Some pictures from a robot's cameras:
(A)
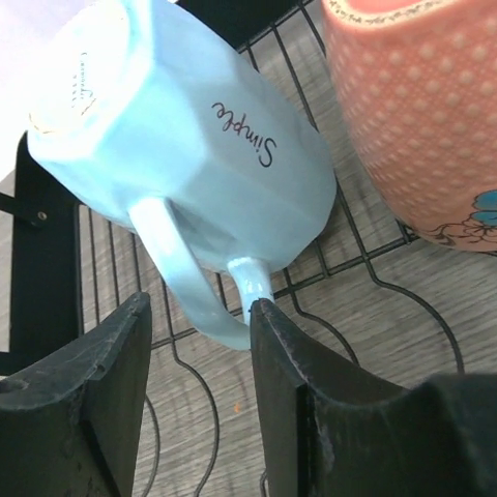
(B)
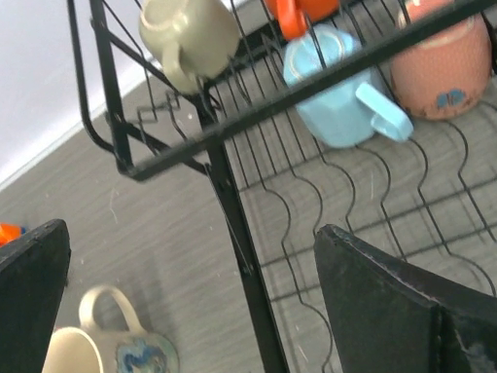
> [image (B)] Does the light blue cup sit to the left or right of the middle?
Right.
